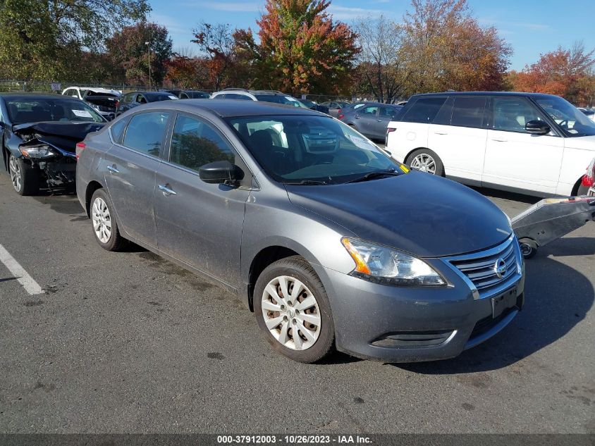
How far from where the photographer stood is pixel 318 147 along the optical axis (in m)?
4.17

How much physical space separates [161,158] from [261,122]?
3.26 ft

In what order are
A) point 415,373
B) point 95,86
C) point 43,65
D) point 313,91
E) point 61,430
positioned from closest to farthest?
point 61,430 → point 415,373 → point 43,65 → point 95,86 → point 313,91

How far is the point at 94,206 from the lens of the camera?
5392mm

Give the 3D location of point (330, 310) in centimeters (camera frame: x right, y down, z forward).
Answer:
(20, 54, 299)

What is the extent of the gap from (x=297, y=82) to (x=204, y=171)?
3541 cm

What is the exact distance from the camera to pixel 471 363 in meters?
3.32

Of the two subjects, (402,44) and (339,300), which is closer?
(339,300)

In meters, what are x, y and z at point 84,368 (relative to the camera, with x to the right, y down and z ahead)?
(-1.37, 0.94, 3.15)

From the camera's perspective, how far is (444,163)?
879 centimetres

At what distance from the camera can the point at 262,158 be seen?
3.69m

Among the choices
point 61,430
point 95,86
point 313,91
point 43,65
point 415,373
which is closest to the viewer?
point 61,430

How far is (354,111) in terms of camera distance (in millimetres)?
19061

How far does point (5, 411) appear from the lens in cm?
270

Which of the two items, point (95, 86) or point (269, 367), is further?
point (95, 86)

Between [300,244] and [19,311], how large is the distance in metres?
2.46

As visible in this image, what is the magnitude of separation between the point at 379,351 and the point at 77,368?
194cm

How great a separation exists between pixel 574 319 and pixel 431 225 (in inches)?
72.5

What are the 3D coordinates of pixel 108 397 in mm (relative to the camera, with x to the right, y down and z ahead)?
(-1106, 1021, 2860)

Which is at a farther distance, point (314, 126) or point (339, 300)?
point (314, 126)

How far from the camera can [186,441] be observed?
2.53 m

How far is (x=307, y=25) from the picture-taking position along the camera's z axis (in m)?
37.1

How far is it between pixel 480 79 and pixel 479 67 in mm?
908
